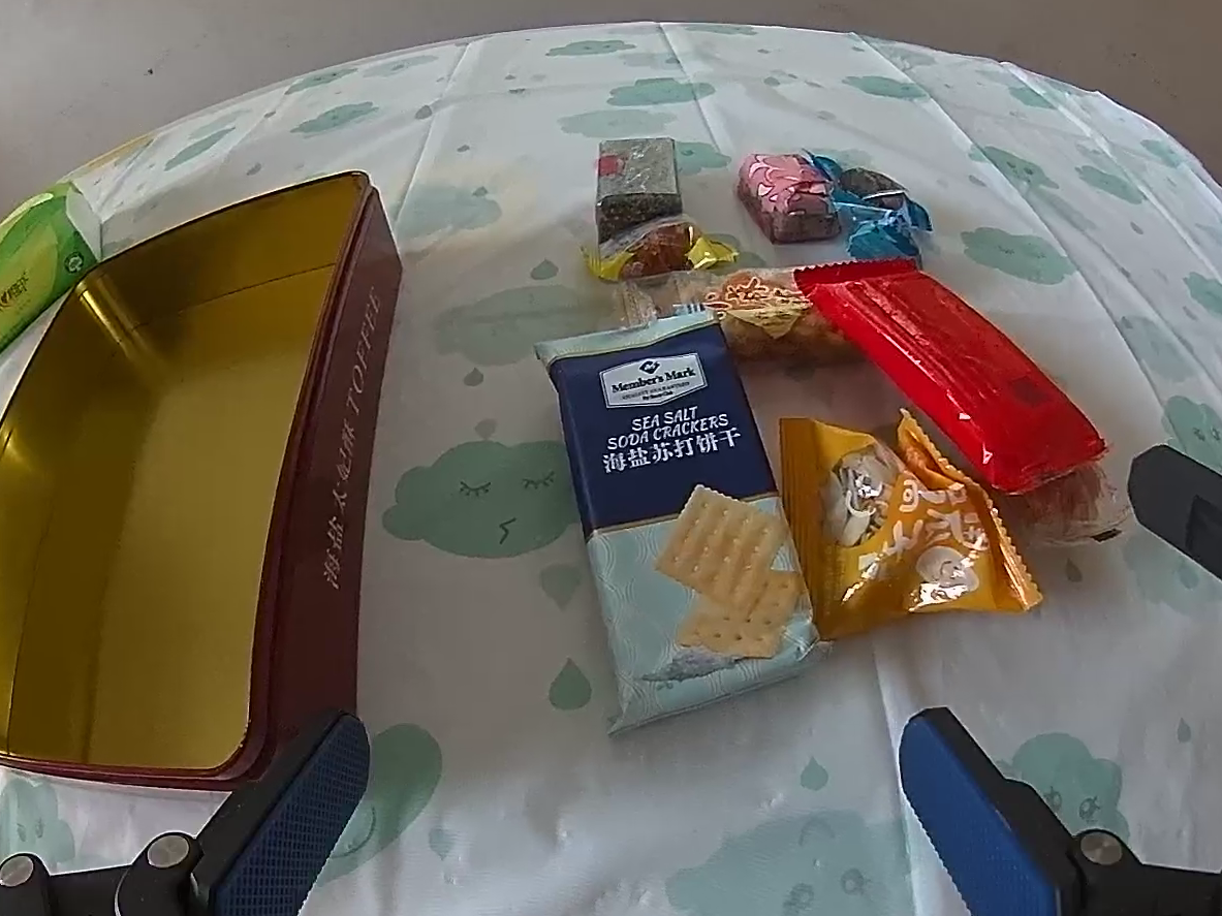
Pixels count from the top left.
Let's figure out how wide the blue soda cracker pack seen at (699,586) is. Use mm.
53 mm.
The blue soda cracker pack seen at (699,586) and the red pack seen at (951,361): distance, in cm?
10.6 cm.
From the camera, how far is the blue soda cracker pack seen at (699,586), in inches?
6.4 in.
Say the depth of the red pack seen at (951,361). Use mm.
176 mm.
